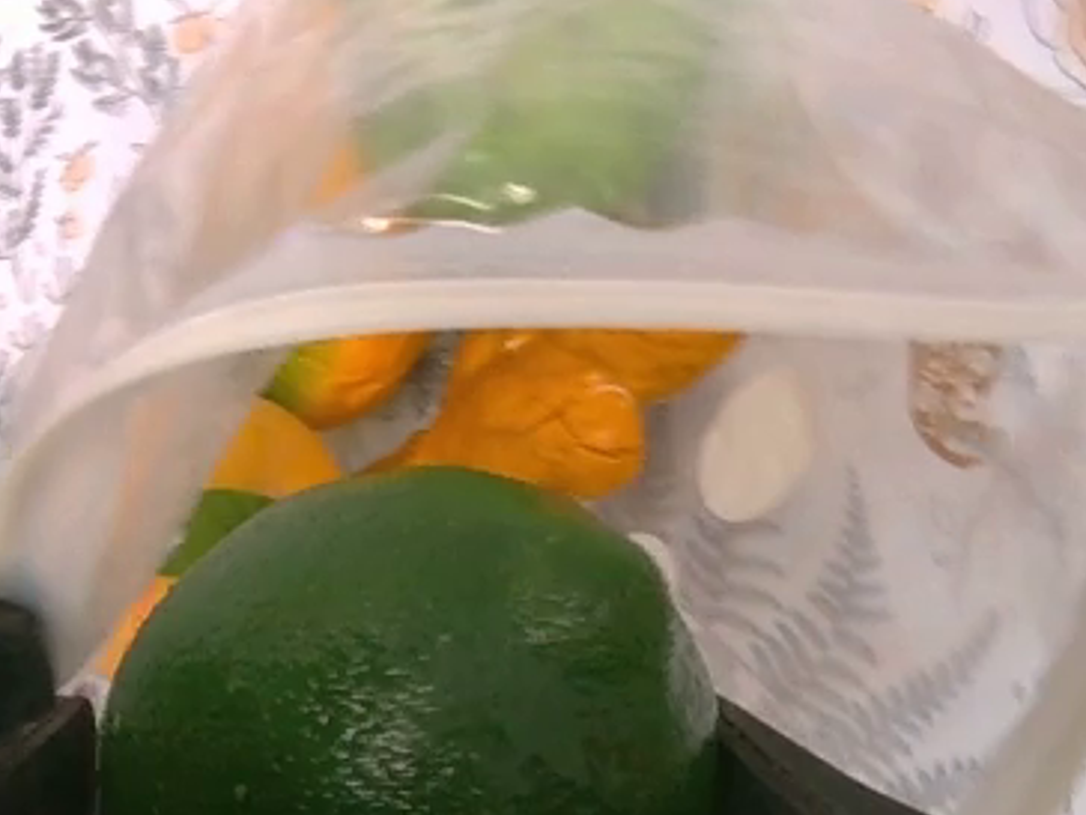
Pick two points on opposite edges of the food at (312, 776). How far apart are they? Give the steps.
True size ≈ 6.3 cm
Opposite edges: (99, 776), (708, 776)
Size in the image = 708 - 99 = 609 px
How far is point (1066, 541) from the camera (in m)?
0.236
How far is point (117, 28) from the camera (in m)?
0.388
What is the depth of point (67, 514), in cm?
12.3
